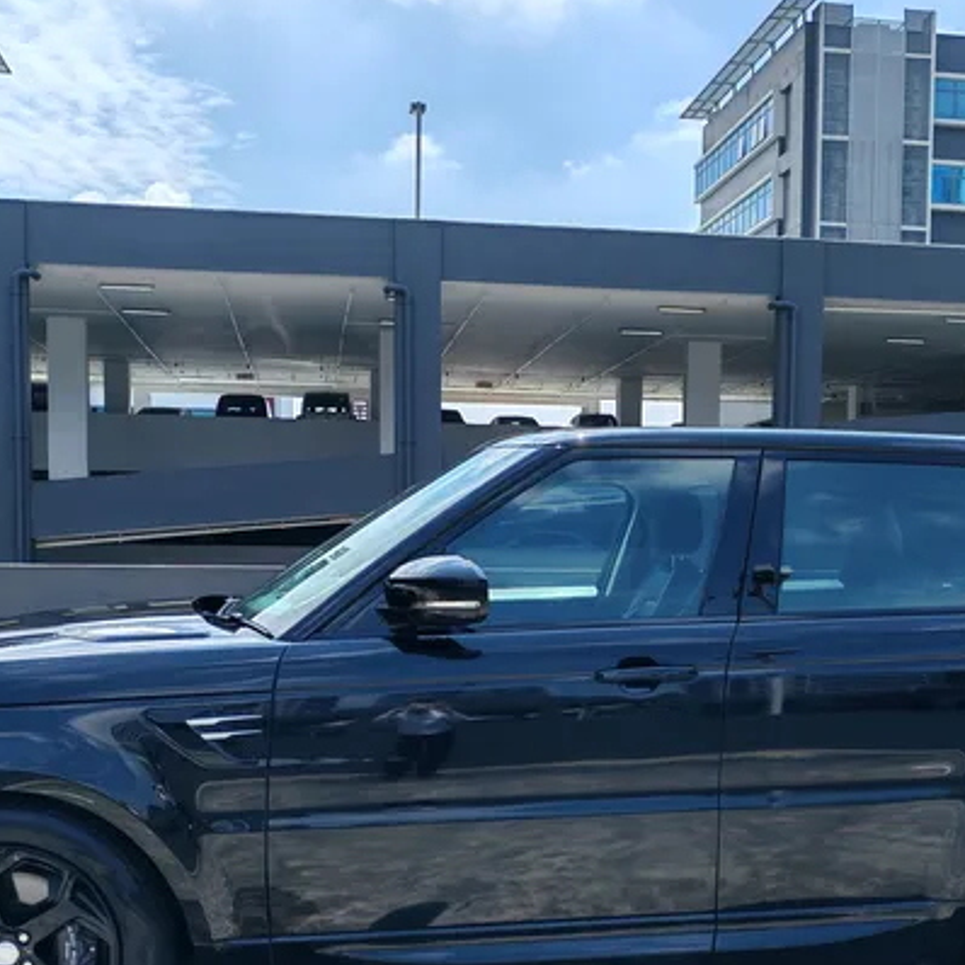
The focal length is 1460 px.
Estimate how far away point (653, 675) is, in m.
3.699
